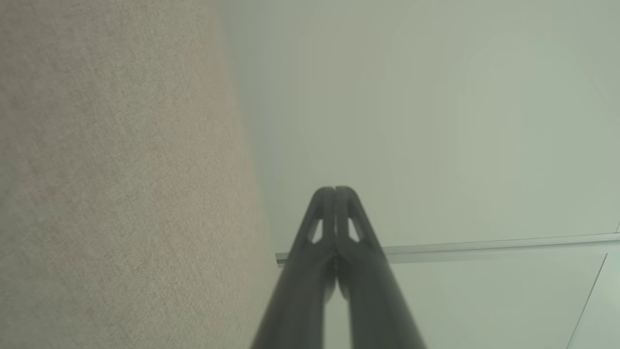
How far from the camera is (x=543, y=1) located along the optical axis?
0.626 meters

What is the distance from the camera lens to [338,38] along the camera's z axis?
70.0 cm

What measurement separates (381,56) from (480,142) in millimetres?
313

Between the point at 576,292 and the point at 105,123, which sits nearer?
the point at 105,123

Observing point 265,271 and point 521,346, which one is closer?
point 265,271

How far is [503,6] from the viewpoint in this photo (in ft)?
2.102

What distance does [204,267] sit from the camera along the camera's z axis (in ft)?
1.003

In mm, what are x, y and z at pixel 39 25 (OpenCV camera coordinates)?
(-124, -68, 164)

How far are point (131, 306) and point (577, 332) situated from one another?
1300 mm

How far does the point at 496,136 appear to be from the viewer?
77.3 centimetres

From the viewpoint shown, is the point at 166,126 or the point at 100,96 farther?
the point at 166,126

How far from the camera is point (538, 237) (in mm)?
893

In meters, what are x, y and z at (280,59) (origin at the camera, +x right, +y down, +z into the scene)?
(-0.059, -0.239, 0.733)

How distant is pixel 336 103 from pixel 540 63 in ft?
1.447

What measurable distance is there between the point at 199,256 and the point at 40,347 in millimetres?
140

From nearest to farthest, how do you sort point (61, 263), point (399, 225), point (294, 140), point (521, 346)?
point (61, 263) → point (294, 140) → point (399, 225) → point (521, 346)

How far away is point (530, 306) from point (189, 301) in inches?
44.05

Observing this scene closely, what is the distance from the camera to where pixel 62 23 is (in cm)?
17.7

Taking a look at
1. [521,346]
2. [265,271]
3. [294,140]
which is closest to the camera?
[265,271]

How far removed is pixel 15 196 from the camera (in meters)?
0.151

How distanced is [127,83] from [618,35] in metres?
0.865

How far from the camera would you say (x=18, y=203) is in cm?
15.2

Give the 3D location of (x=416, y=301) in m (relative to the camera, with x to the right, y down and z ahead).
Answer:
(0.331, 0.392, 1.047)
